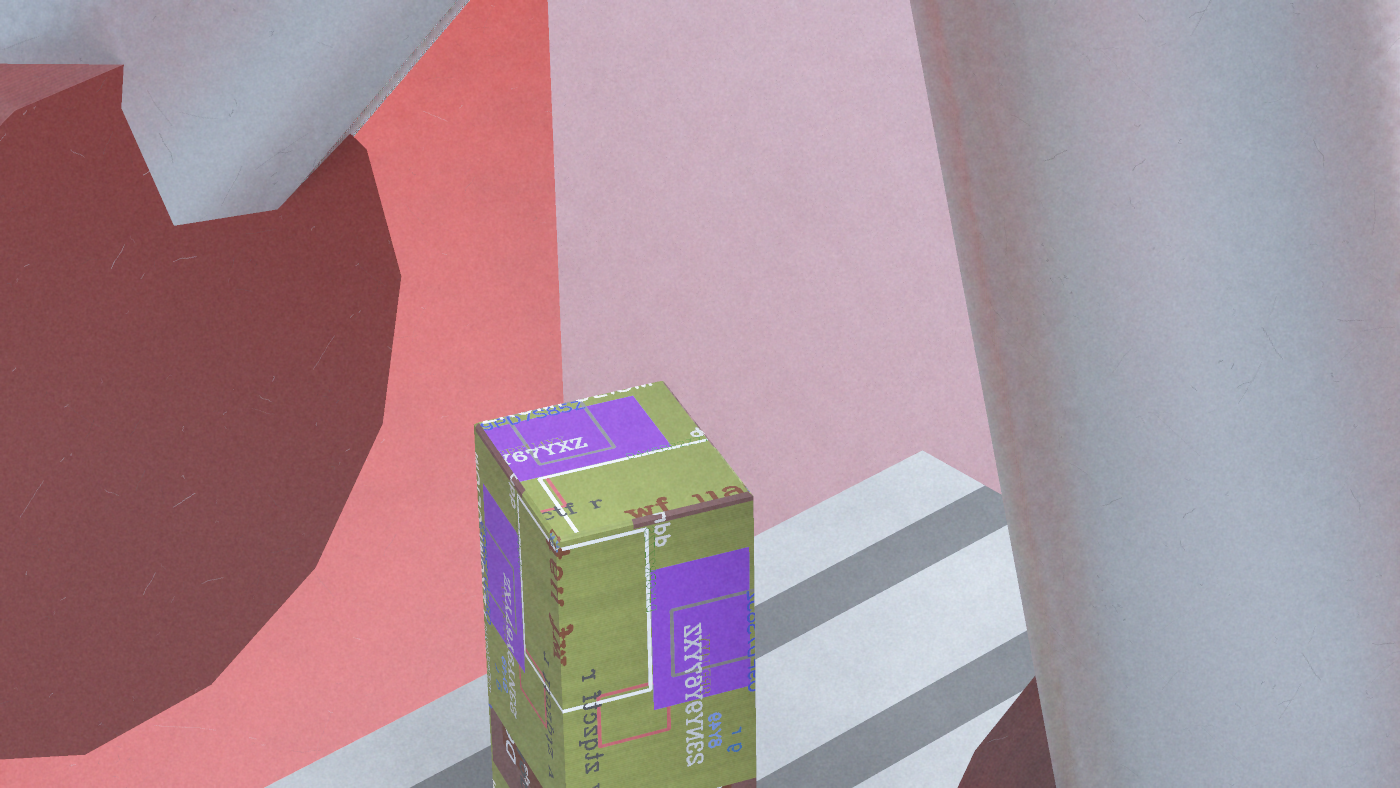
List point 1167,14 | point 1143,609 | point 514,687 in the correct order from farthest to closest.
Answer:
point 514,687 > point 1143,609 > point 1167,14

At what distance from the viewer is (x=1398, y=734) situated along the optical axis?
2.116ft

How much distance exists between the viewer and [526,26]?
3214 millimetres

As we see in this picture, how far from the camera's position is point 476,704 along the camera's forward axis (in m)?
1.040

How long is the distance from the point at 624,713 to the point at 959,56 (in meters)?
0.256

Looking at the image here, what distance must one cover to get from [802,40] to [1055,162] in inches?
67.61

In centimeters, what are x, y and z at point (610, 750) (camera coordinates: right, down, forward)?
(-1.8, 7.1, 79.6)

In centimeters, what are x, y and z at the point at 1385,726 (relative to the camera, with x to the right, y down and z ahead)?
(10.9, 5.3, 64.2)

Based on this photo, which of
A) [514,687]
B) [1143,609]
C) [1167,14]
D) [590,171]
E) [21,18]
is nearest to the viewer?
[21,18]

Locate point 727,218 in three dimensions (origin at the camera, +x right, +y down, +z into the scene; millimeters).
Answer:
(16, -104, 2392)

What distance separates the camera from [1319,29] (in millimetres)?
550

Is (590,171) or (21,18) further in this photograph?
(590,171)

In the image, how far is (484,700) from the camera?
3.416 feet

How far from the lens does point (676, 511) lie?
774 millimetres

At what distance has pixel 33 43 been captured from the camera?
0.500m

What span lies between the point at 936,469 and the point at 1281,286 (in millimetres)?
558

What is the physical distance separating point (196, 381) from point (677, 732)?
11.23 inches

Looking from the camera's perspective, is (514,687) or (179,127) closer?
(179,127)

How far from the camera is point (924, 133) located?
222.3 cm

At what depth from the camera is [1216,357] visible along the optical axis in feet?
1.915

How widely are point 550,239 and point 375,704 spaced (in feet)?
1.890

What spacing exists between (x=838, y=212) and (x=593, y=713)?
1.531m
